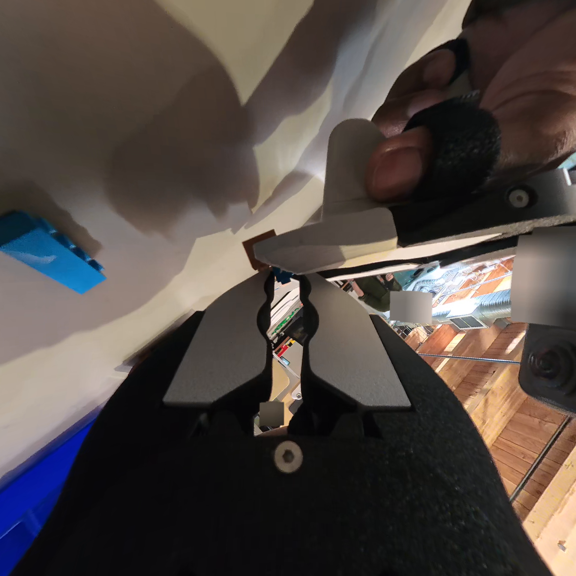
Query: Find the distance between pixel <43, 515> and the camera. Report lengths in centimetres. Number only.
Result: 15.8
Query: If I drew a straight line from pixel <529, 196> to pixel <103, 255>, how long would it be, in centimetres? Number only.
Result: 15.1
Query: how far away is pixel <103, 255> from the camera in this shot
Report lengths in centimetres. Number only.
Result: 9.5
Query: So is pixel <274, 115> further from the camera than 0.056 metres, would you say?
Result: yes
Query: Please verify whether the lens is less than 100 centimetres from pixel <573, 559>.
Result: no
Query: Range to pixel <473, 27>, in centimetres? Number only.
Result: 11.4
